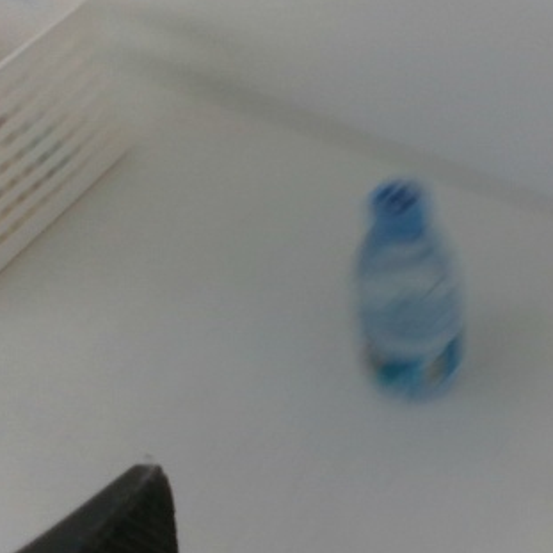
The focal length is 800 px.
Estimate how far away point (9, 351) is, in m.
0.557
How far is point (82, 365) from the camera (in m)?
0.546
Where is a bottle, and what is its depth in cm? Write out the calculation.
Position in the image: (409, 301)
Edge pixels: (359, 293), (460, 284)
Apparent size = √((460 - 359)² + (293 - 284)²) = 101 px
Actual size ≈ 5.9 cm
Depth = focal length · actual size / apparent size = 800 · 5.9 / 101 = 46.7 cm
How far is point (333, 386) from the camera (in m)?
0.525
